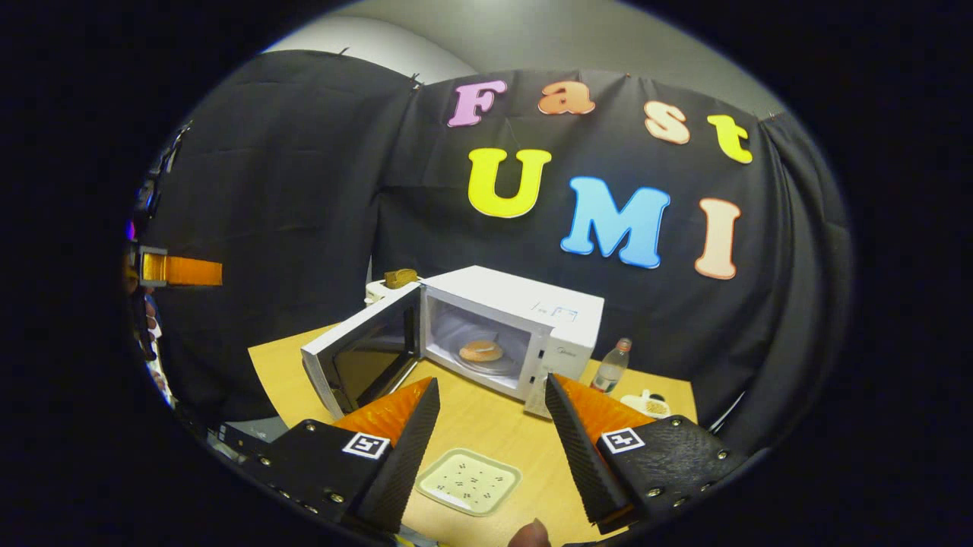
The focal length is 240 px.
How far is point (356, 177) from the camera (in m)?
1.002
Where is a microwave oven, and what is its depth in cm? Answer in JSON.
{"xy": [524, 323], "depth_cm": 44.0}
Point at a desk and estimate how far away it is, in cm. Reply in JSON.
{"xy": [486, 418], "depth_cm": 44.0}
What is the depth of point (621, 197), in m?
0.681
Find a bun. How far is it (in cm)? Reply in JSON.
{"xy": [481, 350], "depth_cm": 56.2}
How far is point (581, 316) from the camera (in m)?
0.472
